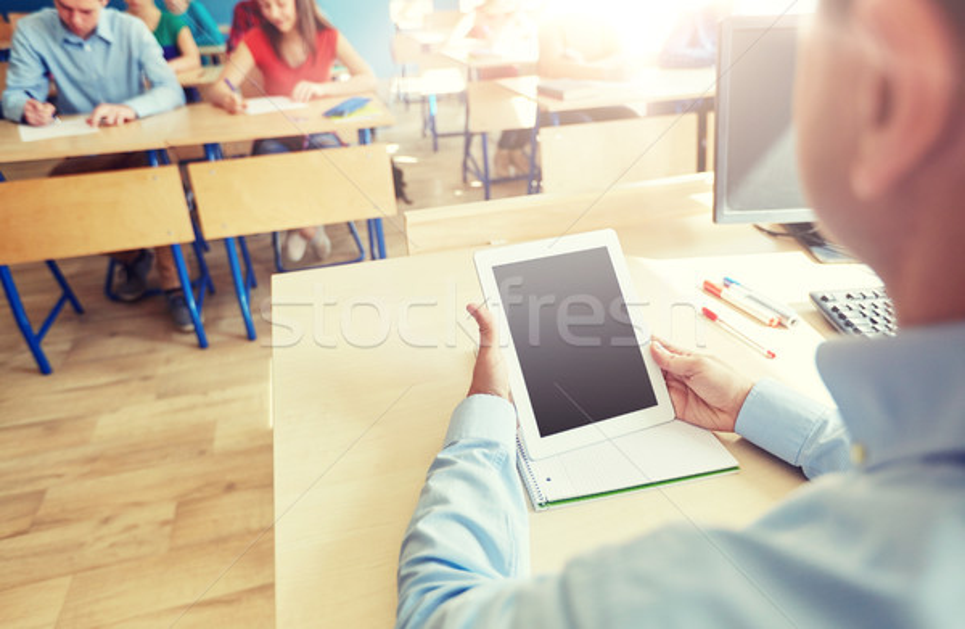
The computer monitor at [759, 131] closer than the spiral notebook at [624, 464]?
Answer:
No.
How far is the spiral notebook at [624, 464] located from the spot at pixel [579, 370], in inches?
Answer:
4.4 inches.
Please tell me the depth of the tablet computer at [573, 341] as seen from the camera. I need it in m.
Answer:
0.833 meters.
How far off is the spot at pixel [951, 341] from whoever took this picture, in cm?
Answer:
38.5 centimeters.
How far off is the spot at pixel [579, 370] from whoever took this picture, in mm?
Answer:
819 millimeters.
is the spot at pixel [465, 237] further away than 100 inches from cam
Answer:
No.
